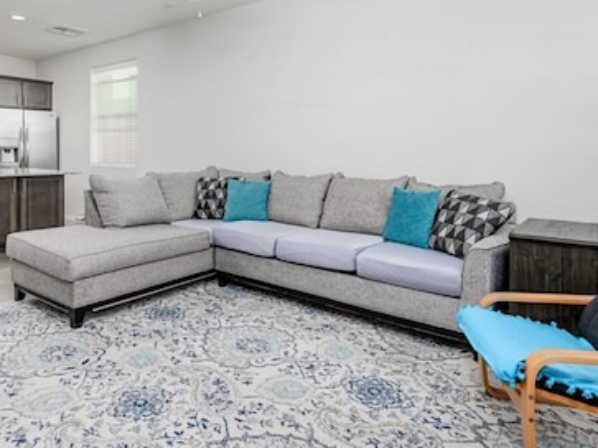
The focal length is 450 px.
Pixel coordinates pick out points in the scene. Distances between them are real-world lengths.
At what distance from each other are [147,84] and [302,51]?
2.55 m

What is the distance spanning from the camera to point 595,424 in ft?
7.26

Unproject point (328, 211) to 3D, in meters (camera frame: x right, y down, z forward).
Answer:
(0.25, -0.12, 3.97)

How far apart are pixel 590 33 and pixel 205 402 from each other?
3390 millimetres

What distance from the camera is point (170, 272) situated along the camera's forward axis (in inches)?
143

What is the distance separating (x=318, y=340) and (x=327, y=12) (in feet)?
10.1

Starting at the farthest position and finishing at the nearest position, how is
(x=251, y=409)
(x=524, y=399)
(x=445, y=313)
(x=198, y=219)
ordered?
(x=198, y=219), (x=445, y=313), (x=251, y=409), (x=524, y=399)

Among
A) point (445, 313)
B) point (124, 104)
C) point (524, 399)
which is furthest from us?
point (124, 104)

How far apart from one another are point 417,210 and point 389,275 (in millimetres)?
624

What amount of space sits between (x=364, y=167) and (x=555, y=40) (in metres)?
1.77

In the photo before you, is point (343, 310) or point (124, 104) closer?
point (343, 310)

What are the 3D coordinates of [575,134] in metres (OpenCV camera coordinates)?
(1.93, -0.65, 3.28)

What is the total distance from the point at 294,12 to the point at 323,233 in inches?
93.3

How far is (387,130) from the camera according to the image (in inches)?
161

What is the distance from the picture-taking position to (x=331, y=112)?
14.4 feet

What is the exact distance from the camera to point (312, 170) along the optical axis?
460 cm

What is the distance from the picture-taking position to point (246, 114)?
4995 millimetres

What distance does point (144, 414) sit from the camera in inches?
83.0

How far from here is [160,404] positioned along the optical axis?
219 centimetres

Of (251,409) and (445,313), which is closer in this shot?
(251,409)

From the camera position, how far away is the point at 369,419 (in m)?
2.15

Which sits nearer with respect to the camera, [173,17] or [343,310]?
[343,310]

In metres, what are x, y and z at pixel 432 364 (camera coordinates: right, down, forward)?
(0.74, 0.77, 2.71)
